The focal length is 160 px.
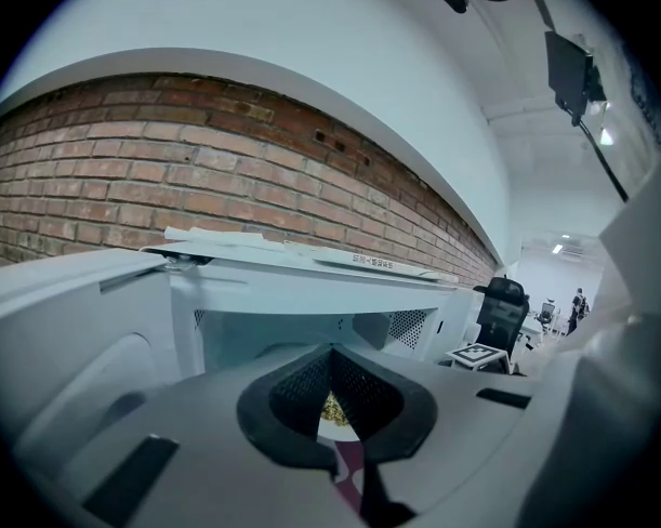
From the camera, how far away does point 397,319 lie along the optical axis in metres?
0.271

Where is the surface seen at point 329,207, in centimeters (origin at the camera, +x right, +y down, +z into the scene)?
(-0.3, -18.0, 50.0)

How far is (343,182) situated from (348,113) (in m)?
0.215

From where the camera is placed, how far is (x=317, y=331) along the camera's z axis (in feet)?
1.269

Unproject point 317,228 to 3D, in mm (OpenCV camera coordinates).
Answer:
(-40, -108, 494)

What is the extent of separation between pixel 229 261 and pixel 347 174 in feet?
1.763

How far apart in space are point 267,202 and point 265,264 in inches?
15.23

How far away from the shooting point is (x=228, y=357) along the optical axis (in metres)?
0.263

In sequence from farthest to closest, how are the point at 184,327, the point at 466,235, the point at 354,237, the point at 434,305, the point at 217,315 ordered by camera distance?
the point at 466,235
the point at 354,237
the point at 217,315
the point at 434,305
the point at 184,327

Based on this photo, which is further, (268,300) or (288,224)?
(288,224)

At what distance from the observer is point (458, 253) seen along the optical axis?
3.383 feet

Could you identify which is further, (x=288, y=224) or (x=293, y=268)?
(x=288, y=224)

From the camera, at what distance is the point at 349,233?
1.810 feet

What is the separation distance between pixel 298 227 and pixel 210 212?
23.9 centimetres

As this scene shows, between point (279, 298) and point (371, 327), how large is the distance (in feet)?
0.917

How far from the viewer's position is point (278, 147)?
0.395 m

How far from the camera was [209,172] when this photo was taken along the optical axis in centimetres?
32.7

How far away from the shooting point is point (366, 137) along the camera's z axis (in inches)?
20.33

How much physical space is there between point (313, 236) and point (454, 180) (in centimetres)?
72.3

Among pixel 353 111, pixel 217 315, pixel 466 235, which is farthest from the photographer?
pixel 466 235

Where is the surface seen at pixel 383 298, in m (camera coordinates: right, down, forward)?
(0.048, 0.031, 0.143)

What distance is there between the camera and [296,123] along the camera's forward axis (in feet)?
1.314

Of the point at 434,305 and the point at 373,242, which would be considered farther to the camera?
the point at 373,242
